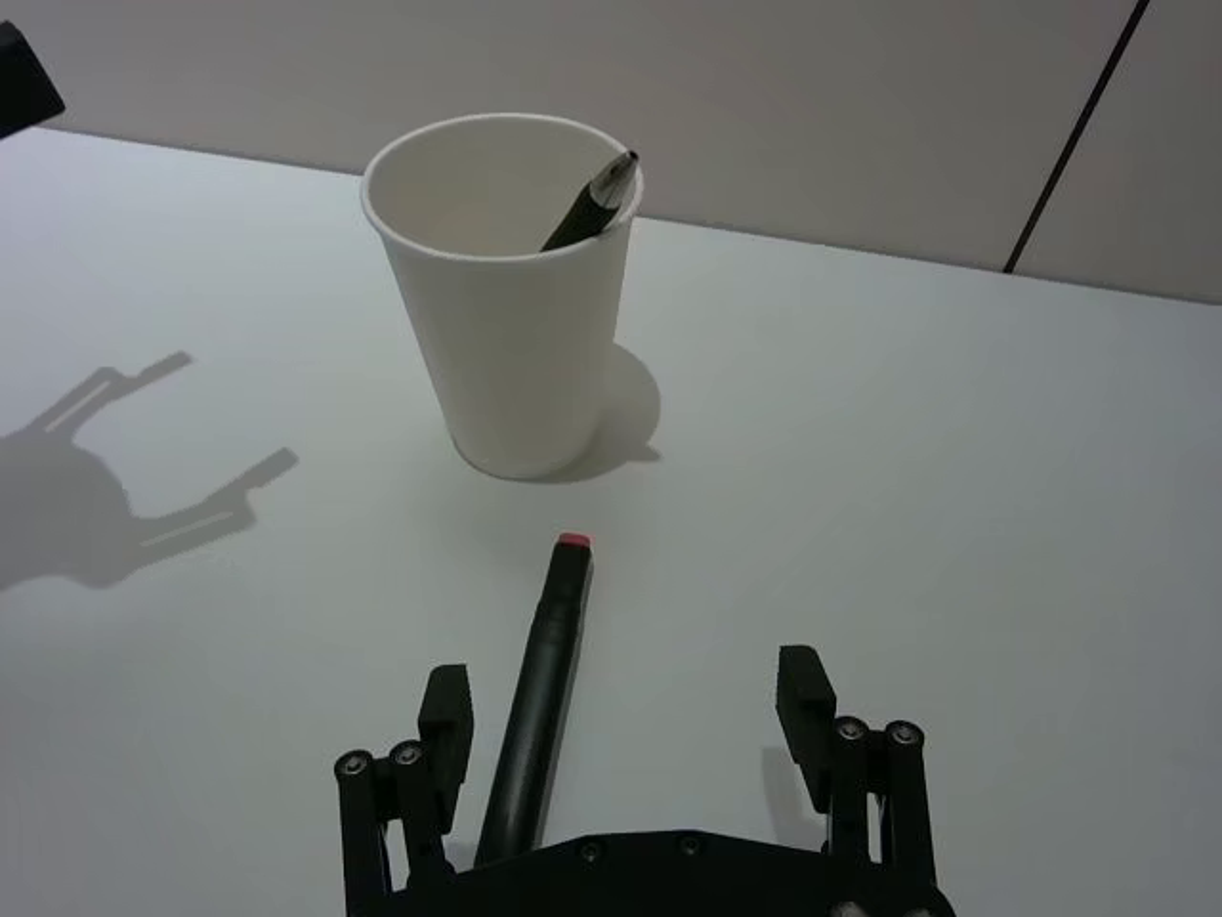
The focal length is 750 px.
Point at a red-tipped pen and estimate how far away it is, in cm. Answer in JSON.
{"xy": [541, 688], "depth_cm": 23.2}
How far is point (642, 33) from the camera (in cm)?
34.5
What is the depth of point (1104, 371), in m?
0.35
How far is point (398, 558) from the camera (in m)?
0.28
